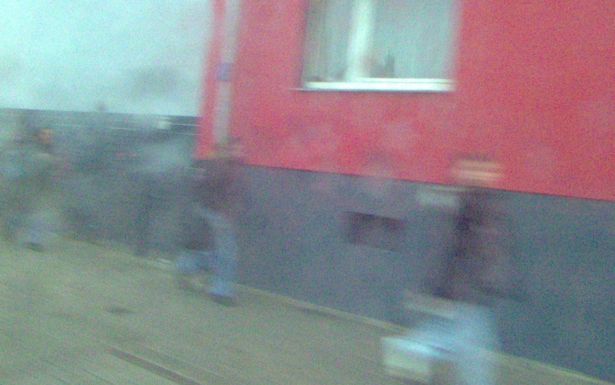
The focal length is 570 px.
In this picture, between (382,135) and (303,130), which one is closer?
(382,135)

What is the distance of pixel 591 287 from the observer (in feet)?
15.8

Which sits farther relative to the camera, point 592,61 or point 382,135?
point 382,135

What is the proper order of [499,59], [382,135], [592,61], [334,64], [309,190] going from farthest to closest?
1. [334,64]
2. [309,190]
3. [382,135]
4. [499,59]
5. [592,61]

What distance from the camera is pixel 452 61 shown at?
19.8ft

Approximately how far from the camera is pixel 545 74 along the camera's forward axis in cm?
502

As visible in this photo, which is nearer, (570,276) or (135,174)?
(570,276)

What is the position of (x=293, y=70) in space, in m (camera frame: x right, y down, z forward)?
(-0.16, -1.33, 6.46)

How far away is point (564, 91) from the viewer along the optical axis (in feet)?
16.2

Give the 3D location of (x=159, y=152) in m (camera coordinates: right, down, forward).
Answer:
(-1.98, -0.52, 7.68)

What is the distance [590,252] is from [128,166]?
5962mm

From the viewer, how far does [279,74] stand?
6559 mm

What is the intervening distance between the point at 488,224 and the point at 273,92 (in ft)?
11.4

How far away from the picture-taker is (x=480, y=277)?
3.68 m

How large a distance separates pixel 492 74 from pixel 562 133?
2.67 ft

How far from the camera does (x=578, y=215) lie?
487 cm

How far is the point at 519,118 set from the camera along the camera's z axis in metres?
5.13

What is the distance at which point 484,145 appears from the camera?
529 centimetres

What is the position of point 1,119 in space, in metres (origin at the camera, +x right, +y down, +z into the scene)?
(-5.38, -1.23, 10.06)

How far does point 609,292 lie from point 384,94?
106 inches

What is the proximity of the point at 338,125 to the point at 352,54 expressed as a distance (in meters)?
1.01

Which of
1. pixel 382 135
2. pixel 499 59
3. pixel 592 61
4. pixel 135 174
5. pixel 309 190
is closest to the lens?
pixel 592 61

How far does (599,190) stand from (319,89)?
10.1 ft
